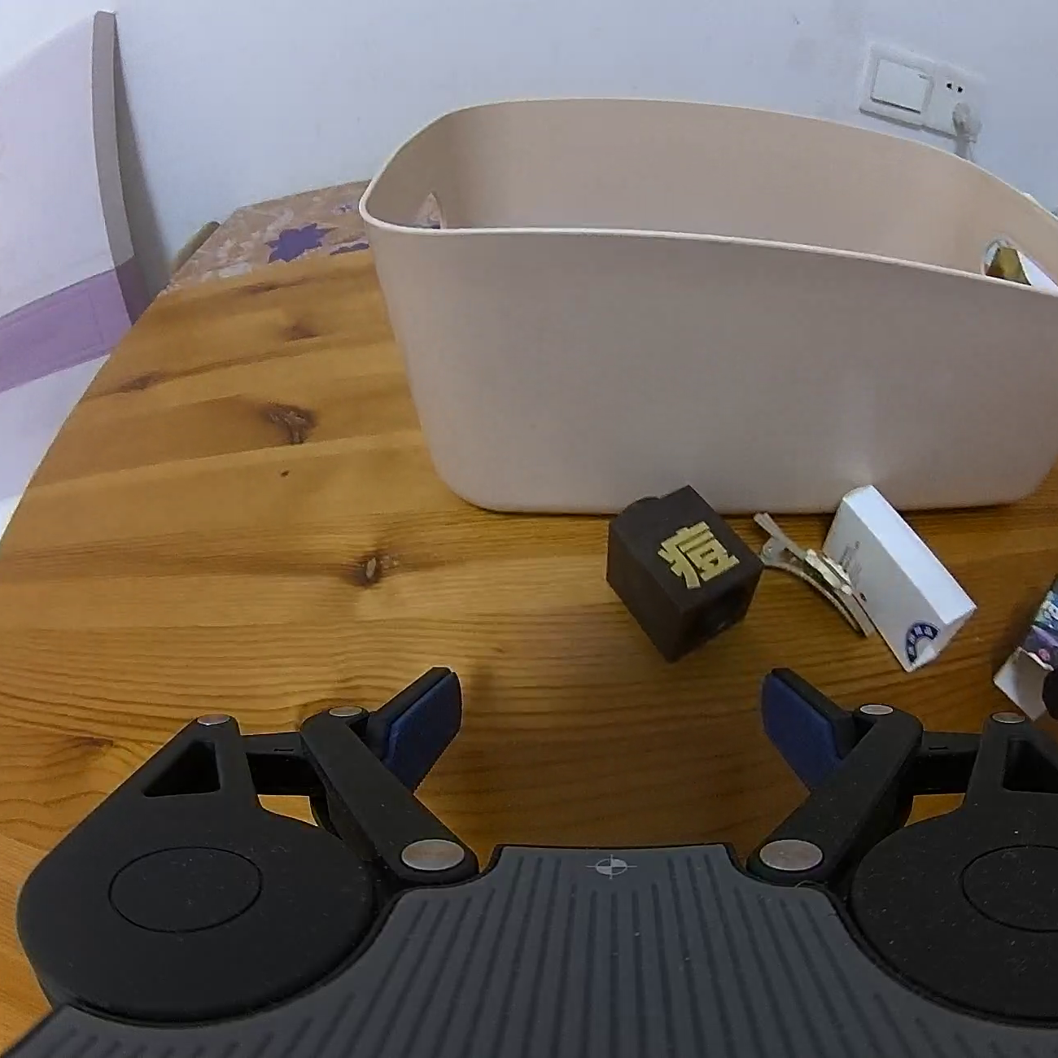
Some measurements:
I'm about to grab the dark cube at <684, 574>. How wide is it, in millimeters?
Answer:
41 millimeters
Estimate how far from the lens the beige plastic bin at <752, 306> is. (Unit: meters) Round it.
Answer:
0.14 meters
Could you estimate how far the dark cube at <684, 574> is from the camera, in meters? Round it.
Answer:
0.18 meters
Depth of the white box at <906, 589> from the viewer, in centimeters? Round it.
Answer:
18 centimeters
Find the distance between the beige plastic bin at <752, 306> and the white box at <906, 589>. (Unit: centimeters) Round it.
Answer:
10 centimeters
